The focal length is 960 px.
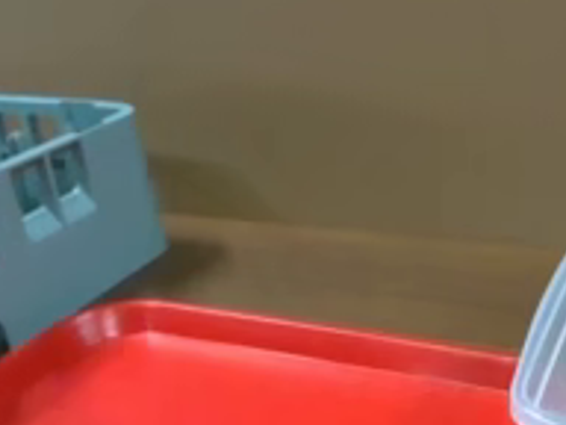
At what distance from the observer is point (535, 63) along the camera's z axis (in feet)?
1.929

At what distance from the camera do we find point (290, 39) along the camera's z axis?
66.0 centimetres

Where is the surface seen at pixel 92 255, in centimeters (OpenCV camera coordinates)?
(-11.5, 2.8, 61.7)

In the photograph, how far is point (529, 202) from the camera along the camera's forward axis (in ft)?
2.044

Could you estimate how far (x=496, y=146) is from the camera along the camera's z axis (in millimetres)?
619

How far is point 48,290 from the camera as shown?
585 mm

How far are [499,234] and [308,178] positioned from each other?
144 millimetres

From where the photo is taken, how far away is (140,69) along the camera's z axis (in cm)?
72.5

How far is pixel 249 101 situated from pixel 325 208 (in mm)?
92

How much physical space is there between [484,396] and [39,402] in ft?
0.742

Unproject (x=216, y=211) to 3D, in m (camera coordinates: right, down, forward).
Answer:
(-0.047, 0.000, 0.740)

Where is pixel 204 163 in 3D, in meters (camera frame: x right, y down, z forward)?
(-0.055, -0.035, 0.729)

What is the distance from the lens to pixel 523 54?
59.0 centimetres

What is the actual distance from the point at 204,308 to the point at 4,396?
0.373 ft

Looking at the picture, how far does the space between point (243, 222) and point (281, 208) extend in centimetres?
3.1

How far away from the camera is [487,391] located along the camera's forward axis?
46.1 centimetres

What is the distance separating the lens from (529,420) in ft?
0.890
